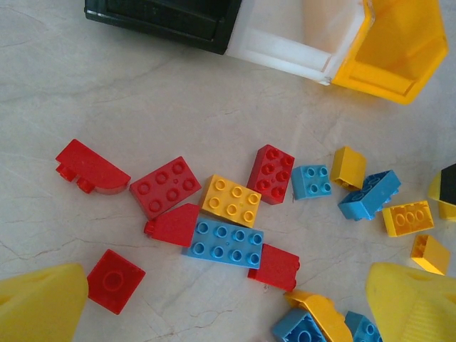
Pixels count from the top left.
Does the black plastic rectangular bin near x=201, y=24 fall inside a 9 cm radius around the gripper's fingertips?
A: Yes
B: No
Answer: B
To get the black plastic rectangular bin near x=201, y=24 to the blue brick near x=224, y=242, which way does it have to go in the frame: down or up?
A: up
B: down
Answer: B
